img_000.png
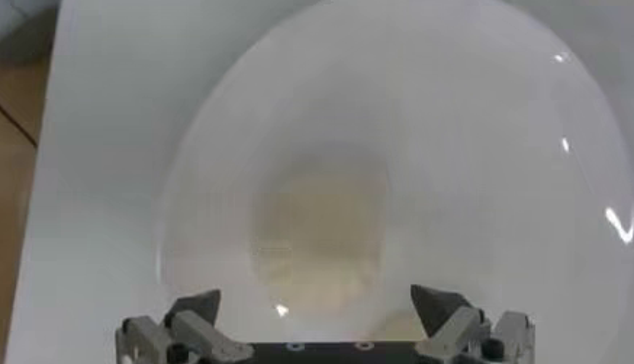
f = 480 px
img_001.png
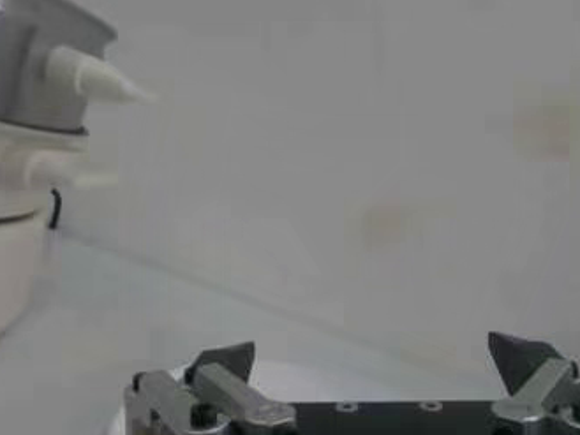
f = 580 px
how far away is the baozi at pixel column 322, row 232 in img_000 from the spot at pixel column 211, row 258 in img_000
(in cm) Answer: 7.0 cm
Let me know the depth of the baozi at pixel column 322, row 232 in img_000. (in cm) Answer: 29.7 cm
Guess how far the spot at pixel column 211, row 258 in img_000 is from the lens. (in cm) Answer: 27.7 cm
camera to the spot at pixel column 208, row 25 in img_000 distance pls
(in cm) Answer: 27.6 cm
